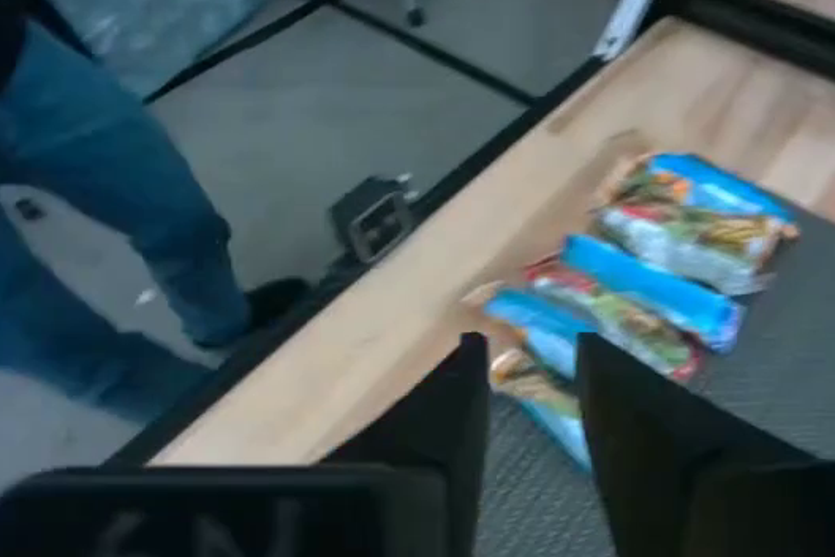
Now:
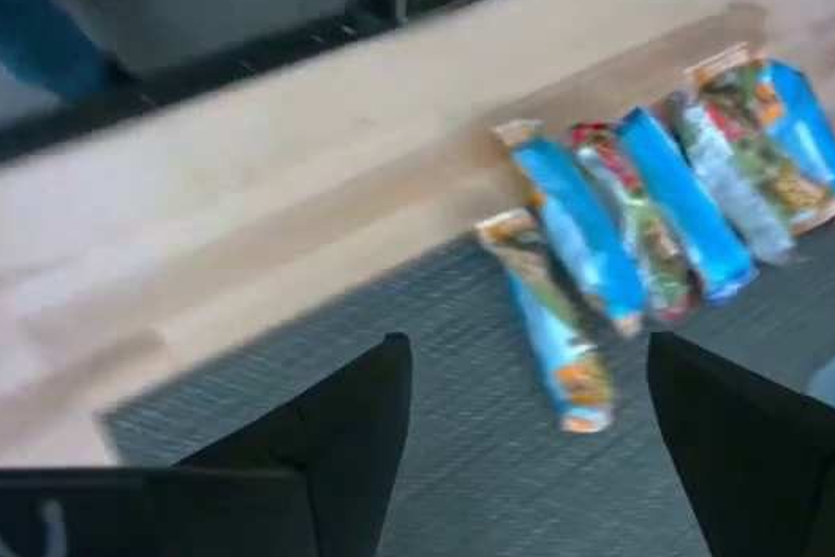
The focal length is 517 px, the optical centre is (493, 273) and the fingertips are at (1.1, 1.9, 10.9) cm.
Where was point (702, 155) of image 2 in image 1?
[640, 243]
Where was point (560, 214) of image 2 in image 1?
[544, 337]
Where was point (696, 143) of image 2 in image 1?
[629, 237]
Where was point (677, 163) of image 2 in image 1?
[620, 257]
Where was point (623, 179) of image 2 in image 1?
[580, 287]
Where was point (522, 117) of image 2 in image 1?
[484, 283]
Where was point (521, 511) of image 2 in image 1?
out of view
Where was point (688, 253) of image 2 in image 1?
[670, 319]
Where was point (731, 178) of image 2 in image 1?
[671, 247]
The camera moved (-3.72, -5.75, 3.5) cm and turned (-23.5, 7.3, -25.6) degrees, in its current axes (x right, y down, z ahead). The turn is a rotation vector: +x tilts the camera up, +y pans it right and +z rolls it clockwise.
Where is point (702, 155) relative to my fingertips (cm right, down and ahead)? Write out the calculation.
Same point in image 1: (640, 243)
Lens distortion: small
With the camera's turn undone = (640, 243) rotated by (23.5, -7.3, 25.6) degrees = (629, 84)
Shift in x = 629 − 702 = -73 px
Pixels from centre = 629 − 493 = 136 px
Depth = (focal length × move right − pixels from centre × move ahead) / shift = (517 × (-3.72) − 136 × 3.5) / (-73) = (-1923.24 − 476) / (-73) = -2399.24 / (-73) = 32.9 cm
Right of the camera = (x − centre x) × depth / focal length = (702 − 493) × 32.9 / 517 = 13.3 cm
Down from the camera = (y − centre y) × depth / focal length = (155 − 273) × 32.9 / 517 = -7.5 cm
From the fingertips = (right, down, depth) − fingertips = (13.3, -7.5, 32.9) − (1.1, 1.9, 10.9) = (12.2, -9.4, 22.0) cm
Between the fingers? no
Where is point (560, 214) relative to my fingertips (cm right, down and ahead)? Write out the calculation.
Same point in image 1: (544, 337)
Lens distortion: small
With the camera's turn undone = (544, 337) rotated by (23.5, -7.3, 25.6) degrees = (494, 129)
Shift in y = 129 − 214 = -85 px
Pixels from centre = 129 − 273 = -144 px
Depth = (focal length × move down − pixels from centre × move ahead) / shift = (517 × (-5.75) − (-144) × 3.5) / (-85) = (-2972.75 − (-504)) / (-85) = -2468.75 / (-85) = 29.0 cm
Right of the camera = (x − centre x) × depth / focal length = (560 − 493) × 29.0 / 517 = 3.8 cm
Down from the camera = (y − centre y) × depth / focal length = (214 − 273) × 29.0 / 517 = -3.3 cm
From the fingertips = (right, down, depth) − fingertips = (3.8, -3.3, 29.0) − (1.1, 1.9, 10.9) = (2.7, -5.2, 18.1) cm
Between the fingers? no
